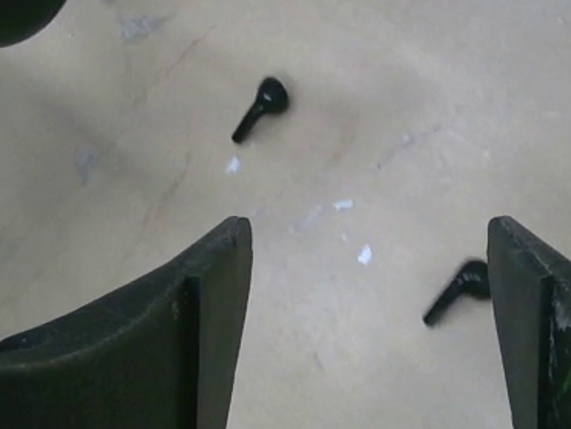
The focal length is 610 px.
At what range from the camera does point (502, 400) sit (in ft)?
0.69

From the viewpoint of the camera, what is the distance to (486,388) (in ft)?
0.70

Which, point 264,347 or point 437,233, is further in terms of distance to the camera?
point 264,347

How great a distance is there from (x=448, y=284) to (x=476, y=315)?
1.7cm

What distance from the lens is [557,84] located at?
20.1cm

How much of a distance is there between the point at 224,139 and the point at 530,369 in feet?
0.61

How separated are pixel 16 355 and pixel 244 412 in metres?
0.20

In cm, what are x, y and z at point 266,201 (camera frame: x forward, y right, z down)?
(25.9, -0.7, -0.6)

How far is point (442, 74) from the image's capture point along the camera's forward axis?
221 millimetres

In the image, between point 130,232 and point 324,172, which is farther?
point 130,232

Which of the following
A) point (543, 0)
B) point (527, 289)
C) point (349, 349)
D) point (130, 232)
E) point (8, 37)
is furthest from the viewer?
point (130, 232)

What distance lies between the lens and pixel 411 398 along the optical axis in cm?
22.8

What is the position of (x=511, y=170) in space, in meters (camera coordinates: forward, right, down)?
(0.209, 0.081, -0.016)

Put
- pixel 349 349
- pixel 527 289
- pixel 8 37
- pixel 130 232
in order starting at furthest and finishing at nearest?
pixel 130 232, pixel 349 349, pixel 8 37, pixel 527 289

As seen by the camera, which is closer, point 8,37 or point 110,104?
point 8,37

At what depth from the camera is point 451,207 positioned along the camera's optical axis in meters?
0.22

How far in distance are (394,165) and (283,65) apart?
0.07m

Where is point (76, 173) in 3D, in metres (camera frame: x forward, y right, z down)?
(0.311, -0.101, -0.021)

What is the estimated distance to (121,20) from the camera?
29.9cm

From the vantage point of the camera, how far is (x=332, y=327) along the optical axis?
9.60 inches

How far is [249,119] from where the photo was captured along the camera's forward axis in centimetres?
25.1

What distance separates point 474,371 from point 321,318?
6.3cm

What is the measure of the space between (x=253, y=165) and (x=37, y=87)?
137 mm
